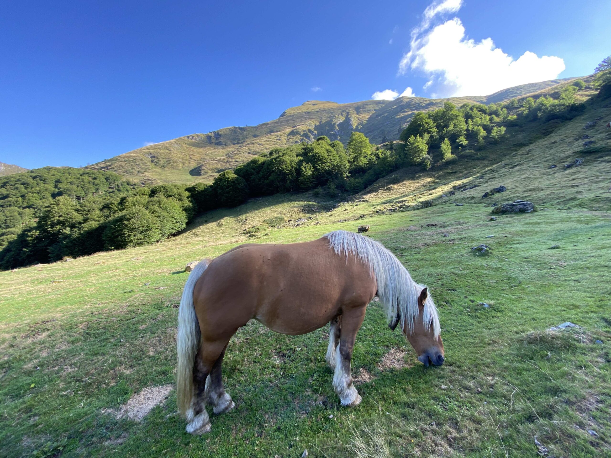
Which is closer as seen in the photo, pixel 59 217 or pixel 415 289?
pixel 415 289

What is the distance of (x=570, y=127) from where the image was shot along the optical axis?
37.4m

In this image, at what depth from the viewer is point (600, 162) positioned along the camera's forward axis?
69.2ft

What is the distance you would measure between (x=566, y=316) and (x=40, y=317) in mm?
13496

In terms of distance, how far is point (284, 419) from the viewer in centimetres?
301

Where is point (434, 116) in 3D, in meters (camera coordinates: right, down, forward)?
(32.33, -28.32, 54.81)

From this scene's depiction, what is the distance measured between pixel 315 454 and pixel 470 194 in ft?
90.0

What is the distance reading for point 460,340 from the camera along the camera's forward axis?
404 cm

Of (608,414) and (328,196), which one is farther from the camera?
(328,196)

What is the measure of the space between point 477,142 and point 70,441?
63.7 meters

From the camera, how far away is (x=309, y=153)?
46.5 m

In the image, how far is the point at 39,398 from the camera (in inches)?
141

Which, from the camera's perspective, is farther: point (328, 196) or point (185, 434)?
point (328, 196)

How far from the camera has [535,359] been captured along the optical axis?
10.5 feet

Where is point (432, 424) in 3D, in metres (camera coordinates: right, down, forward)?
(1.52, 2.34, 2.61)

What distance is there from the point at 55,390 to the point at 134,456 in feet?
8.40

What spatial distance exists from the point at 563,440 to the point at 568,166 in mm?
33467

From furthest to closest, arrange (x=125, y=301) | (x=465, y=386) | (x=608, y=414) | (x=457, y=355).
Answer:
(x=125, y=301)
(x=457, y=355)
(x=465, y=386)
(x=608, y=414)

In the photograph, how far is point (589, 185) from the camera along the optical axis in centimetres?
1677

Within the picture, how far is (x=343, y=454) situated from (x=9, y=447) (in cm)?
425

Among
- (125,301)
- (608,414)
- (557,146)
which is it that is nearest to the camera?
(608,414)

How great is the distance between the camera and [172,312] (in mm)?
6488

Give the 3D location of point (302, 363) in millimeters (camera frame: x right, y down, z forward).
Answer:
(-60, 2506, 4082)
